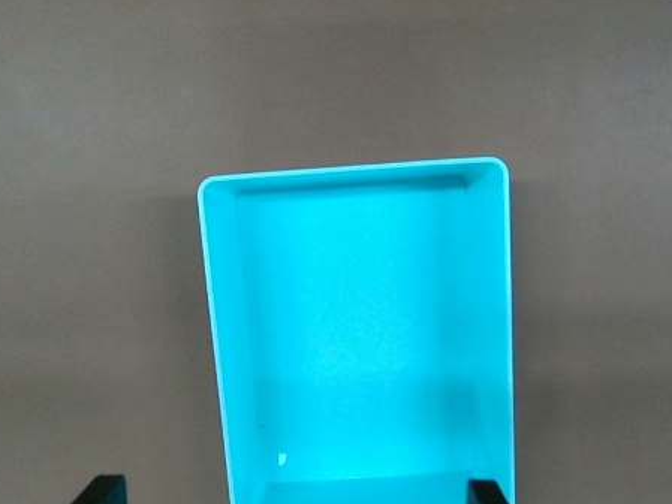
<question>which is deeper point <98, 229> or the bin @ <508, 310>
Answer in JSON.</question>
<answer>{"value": "point <98, 229>"}</answer>
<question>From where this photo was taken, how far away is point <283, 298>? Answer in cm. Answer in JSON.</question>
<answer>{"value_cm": 55.9}</answer>
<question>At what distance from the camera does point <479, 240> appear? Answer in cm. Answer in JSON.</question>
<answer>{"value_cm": 52.7}</answer>
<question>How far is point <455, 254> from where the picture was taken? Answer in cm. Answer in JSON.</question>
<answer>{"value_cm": 55.4}</answer>
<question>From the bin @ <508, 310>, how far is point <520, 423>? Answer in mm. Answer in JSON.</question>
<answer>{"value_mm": 175}</answer>
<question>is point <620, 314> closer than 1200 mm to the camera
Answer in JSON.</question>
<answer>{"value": true}</answer>
